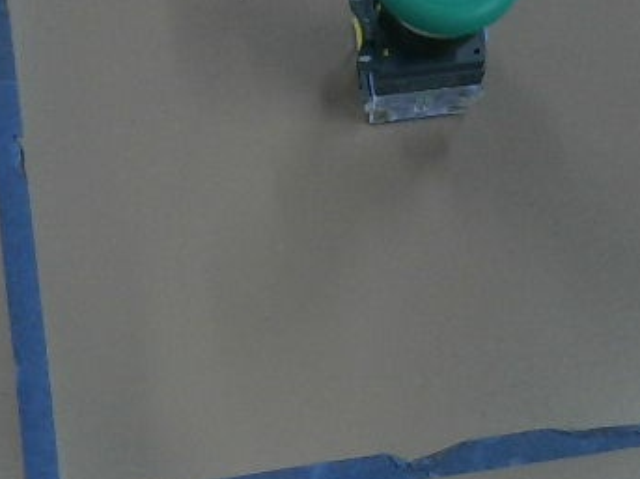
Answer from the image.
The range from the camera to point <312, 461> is 261 mm.
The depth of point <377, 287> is 273 mm.
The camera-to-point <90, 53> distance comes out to 288 mm.
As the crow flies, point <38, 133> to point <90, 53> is 31 mm.
